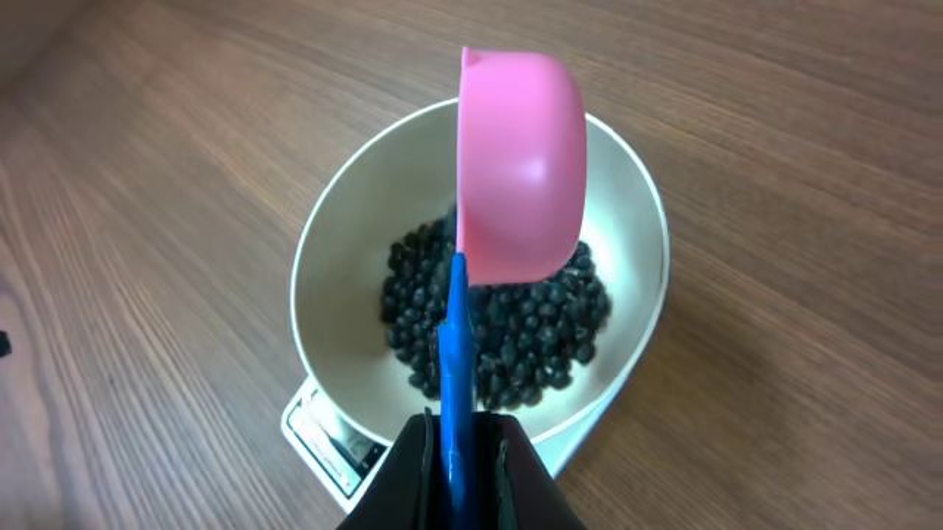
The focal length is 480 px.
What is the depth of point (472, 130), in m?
0.127
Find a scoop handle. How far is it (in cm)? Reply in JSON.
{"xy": [457, 351], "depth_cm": 8.5}
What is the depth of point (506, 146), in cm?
12.6
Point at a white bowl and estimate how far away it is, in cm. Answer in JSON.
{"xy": [388, 193], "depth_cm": 26.4}
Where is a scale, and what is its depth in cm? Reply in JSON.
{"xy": [342, 455], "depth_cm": 27.8}
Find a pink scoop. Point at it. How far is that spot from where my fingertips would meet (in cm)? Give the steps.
Where the fingertips would meet: pixel (465, 439), depth ~ 9.5 cm
Pink scoop: pixel (522, 122), depth ~ 12.6 cm
Ahead = object depth - fingertip depth = 12.6 - 9.5 = 3.1 cm
Right of the fingertips ~ 1.5 cm
Down from the fingertips ~ -7.2 cm
Distance = sqrt(ahead**2 + right**2 + down**2) = sqrt(3.1**2 + 1.5**2 + (-7.2)**2) = 8.0 cm
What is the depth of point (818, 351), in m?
0.237
